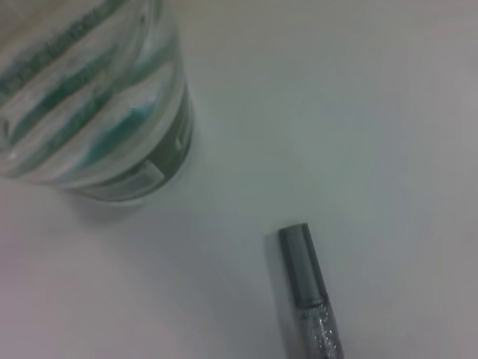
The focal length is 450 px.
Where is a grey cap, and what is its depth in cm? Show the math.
Position in the image: (309, 291)
Edges: (292, 226), (313, 307)
Apparent size = √((313 − 292)² + (307 − 226)²) = 84 px
Real size ≈ 3.4 cm
Distance = focal length × real size ÷ apparent size = 450 × 3.4 ÷ 84 = 18.2 cm
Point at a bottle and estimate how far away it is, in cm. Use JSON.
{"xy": [97, 112], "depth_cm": 9.2}
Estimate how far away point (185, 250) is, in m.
0.194
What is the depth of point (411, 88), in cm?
20.6
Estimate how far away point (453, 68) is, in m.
0.208
